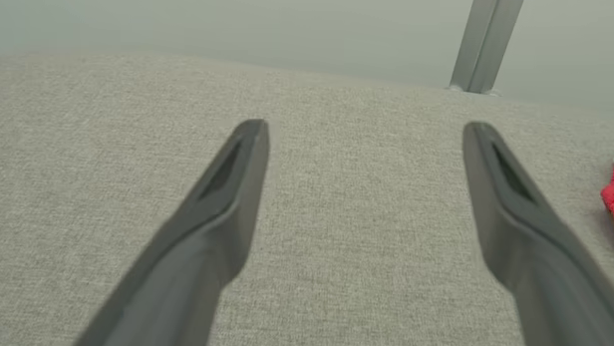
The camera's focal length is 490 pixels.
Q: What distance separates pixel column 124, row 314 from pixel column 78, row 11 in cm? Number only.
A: 81.9
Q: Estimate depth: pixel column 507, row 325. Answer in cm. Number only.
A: 24.7
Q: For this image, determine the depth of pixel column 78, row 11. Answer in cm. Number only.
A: 76.1
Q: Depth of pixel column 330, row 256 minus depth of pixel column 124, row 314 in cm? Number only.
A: 20.5
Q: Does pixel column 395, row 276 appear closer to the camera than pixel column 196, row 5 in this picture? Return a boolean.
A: True
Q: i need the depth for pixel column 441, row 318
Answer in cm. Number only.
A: 24.8
